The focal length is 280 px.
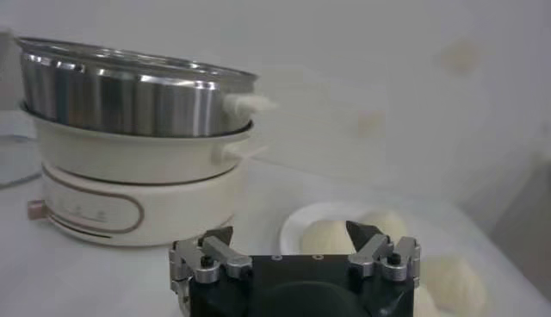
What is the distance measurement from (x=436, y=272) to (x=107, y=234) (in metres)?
0.42

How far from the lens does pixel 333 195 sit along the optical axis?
610mm

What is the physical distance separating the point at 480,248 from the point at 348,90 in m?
0.41

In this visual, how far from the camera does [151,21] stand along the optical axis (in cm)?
72.6

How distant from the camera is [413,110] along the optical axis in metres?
0.65

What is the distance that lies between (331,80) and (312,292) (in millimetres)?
598

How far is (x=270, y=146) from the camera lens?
73.5 centimetres

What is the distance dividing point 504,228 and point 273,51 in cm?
70.7

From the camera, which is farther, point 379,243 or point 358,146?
point 358,146

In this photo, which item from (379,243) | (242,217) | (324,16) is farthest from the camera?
(324,16)

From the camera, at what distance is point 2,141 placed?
0.59m

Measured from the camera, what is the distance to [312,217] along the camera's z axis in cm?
46.5

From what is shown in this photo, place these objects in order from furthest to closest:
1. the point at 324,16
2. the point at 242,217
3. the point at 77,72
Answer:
the point at 324,16 > the point at 242,217 > the point at 77,72

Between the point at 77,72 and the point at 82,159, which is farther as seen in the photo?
the point at 82,159

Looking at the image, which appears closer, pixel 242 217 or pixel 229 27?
pixel 242 217

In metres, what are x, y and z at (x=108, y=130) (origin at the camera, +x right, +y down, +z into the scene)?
(-0.170, -0.033, 0.282)

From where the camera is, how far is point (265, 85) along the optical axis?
2.295ft

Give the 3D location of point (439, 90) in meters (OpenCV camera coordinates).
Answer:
(0.359, -0.163, 0.624)

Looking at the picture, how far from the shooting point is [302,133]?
71.0 cm

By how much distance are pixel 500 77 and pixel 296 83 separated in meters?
0.44

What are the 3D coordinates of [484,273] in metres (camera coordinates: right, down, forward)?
(0.317, 0.168, 0.430)

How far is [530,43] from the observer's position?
571mm

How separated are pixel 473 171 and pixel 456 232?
19.7 cm
